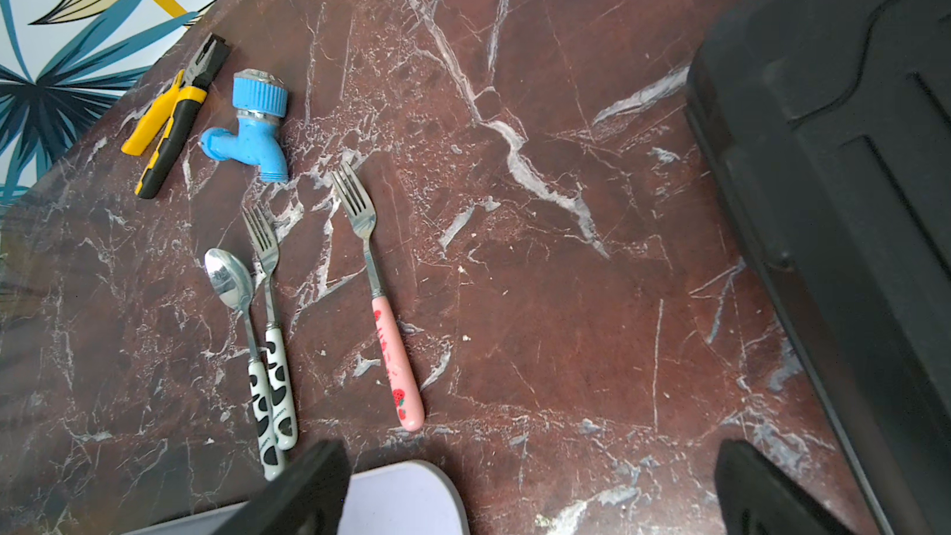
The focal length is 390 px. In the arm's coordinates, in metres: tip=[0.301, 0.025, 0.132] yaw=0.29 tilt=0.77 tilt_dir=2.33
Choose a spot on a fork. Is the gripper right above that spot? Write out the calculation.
Fork: pixel (348, 186)
Spot straight below the gripper: (625, 388)
Gap right in the picture: about -0.201 m
Gap up in the picture: about 0.126 m
Picture right, in the arm's axes = (cos(yaw), sin(yaw)) = (cos(0.29), sin(0.29)) = (0.958, 0.286)
Picture up, in the arm's axes = (-sin(yaw), cos(yaw)) = (-0.286, 0.958)
Move = gap right * picture right + gap up * picture up = -0.201 * (0.958, 0.286) + 0.126 * (-0.286, 0.958) = (-0.229, 0.063) m
Goal = tip + move = (0.301, 0.025) + (-0.229, 0.063) = (0.072, 0.088) m
Distance to move = sqrt((-0.229)^2 + 0.063^2) = 0.238 m
Lined up (within 0.02 m)? 0.238 >= 0.02, so no
